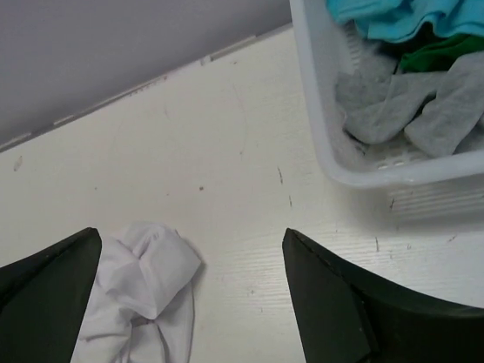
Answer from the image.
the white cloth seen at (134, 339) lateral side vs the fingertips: Left.
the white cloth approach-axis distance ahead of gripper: 4.3 cm.
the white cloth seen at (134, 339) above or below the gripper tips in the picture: Below.
